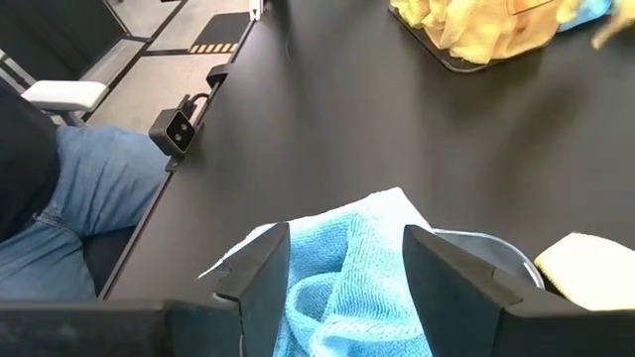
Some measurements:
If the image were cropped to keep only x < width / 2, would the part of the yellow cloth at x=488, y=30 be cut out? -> yes
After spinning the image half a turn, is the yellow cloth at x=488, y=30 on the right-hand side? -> no
